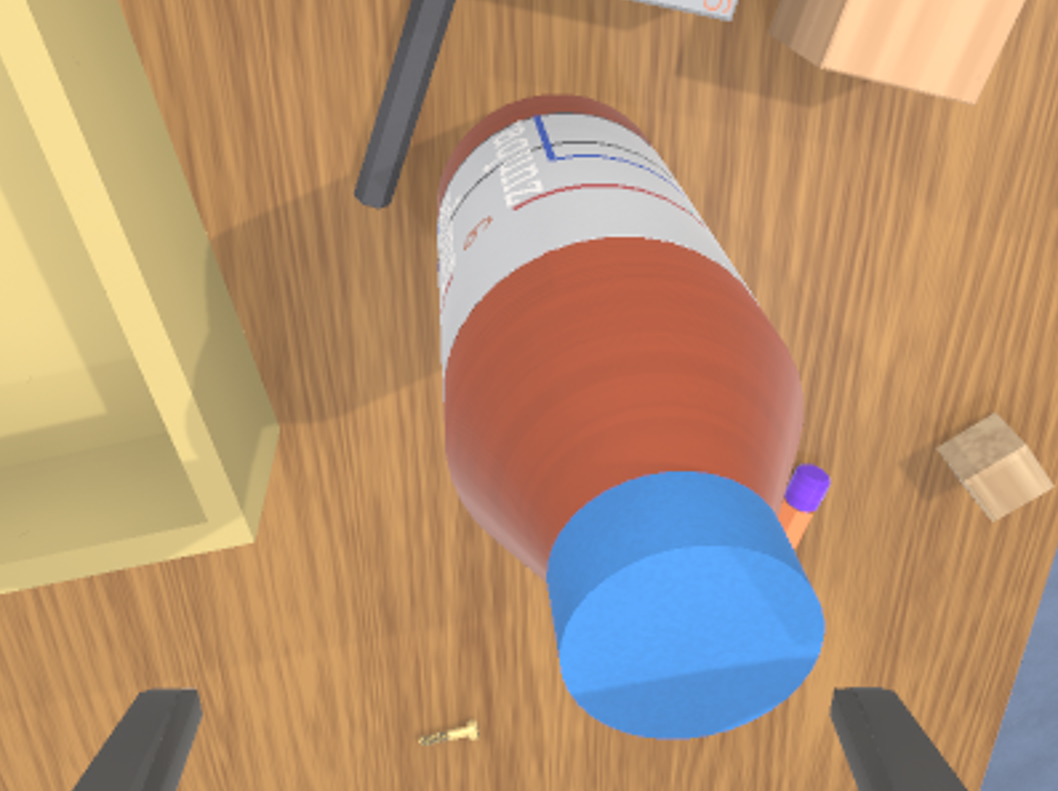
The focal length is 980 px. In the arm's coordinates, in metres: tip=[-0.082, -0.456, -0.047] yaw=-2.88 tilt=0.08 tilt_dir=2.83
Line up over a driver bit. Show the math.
Driver bit: at (406, 86)
Where the gripper would land: (493, 509)
Offset right in the picture ≈ -0.011 m
Offset up in the picture ≈ 0.035 m
Picture right, in the arm's axes = (cos(yaw), sin(yaw)) = (cos(-2.88), sin(-2.88)) = (-0.966, -0.259)
Picture up, in the arm's axes = (-sin(yaw), cos(yaw)) = (0.259, -0.966)
Move = offset right × picture right + offset up × picture up = -0.011 × (-0.966, -0.259) + 0.035 × (0.259, -0.966) = (0.020, -0.031) m
New position = tip + move = (-0.082, -0.456) + (0.020, -0.031) = (-0.062, -0.487) m
Distance to move = √(0.020² + (-0.031)²) = 0.037 m
Lined up before the move (within 0.02 m)? 0.037 ≥ 0.02, so no
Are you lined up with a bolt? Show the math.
Bolt: at (454, 733)
Where the gripper would land: (493, 509)
Offset right in the picture ≈ -0.009 m
Offset up in the picture ≈ -0.170 m
Picture right, in the arm's axes = (cos(yaw), sin(yaw)) = (cos(-2.88), sin(-2.88)) = (-0.966, -0.259)
Picture up, in the arm's axes = (-sin(yaw), cos(yaw)) = (0.259, -0.966)
Move = offset right × picture right + offset up × picture up = -0.009 × (-0.966, -0.259) + (-0.170) × (0.259, -0.966) = (-0.035, 0.167) m
New position = tip + move = (-0.082, -0.456) + (-0.035, 0.167) = (-0.117, -0.289) m
Distance to move = √((-0.035)² + 0.167²) = 0.171 m
Lined up (within 0.02 m)? 0.171 ≥ 0.02, so no
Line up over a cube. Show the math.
Cube: at (995, 467)
Where the gripper would land: (493, 509)
Offset right in the picture ≈ 0.133 m
Offset up in the picture ≈ -0.067 m, ignoring height (the point only appears above the landing spot because of the viewpoint)
Picture right, in the arm's axes = (cos(yaw), sin(yaw)) = (cos(-2.88), sin(-2.88)) = (-0.966, -0.259)
Picture up, in the arm's axes = (-sin(yaw), cos(yaw)) = (0.259, -0.966)
Move = offset right × picture right + offset up × picture up = 0.133 × (-0.966, -0.259) + (-0.067) × (0.259, -0.966) = (-0.146, 0.030) m
New position = tip + move = (-0.082, -0.456) + (-0.146, 0.030) = (-0.228, -0.426) m
Distance to move = √((-0.146)² + 0.030²) = 0.149 m
Lined up before the move (within 0.02 m)? 0.149 ≥ 0.02, so no
